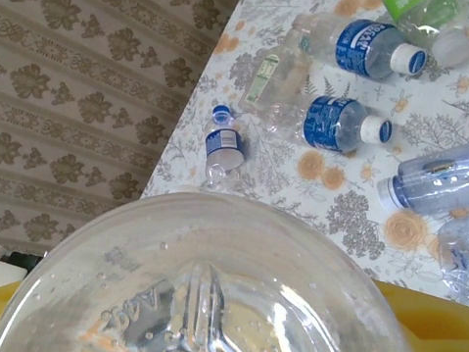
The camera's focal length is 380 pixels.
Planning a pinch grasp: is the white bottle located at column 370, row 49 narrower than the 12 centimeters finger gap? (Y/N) Y
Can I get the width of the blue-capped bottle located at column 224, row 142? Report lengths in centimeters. About 5.7 centimeters.
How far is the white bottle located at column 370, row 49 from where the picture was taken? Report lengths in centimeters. 42.6 centimeters, roughly.
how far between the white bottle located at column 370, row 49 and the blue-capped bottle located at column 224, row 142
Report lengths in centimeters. It's about 24.5 centimeters.
